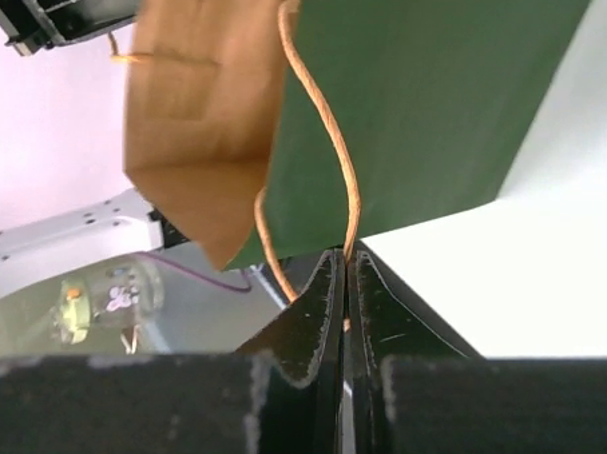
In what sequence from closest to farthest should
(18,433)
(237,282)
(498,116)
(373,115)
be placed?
1. (18,433)
2. (373,115)
3. (498,116)
4. (237,282)

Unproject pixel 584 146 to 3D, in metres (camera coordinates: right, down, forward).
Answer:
(0.205, -0.059, 0.361)

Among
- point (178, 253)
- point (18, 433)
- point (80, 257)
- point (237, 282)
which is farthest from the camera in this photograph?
point (178, 253)

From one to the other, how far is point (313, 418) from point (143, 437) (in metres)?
0.021

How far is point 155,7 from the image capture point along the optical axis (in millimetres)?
265

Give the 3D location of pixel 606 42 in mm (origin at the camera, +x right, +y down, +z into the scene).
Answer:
(212, -130, 338)

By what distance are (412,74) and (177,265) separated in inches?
29.54

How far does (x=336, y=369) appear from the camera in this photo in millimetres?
72

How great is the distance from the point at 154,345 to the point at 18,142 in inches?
18.63

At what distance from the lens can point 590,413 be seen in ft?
0.101

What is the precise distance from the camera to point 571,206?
1.234 ft

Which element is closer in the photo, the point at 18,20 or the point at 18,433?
the point at 18,433

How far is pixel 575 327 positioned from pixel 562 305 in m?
0.019

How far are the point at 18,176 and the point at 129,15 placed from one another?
0.620 m

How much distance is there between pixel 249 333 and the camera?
2.557 ft

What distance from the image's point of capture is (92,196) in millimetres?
948

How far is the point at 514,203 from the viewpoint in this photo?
41.4 centimetres

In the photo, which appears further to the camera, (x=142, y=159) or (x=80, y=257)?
(x=80, y=257)

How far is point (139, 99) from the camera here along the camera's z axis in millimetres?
286

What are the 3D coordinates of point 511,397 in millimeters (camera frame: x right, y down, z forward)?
(13, 11, 32)

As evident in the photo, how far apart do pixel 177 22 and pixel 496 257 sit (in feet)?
1.022

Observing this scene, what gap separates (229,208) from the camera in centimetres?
30.3
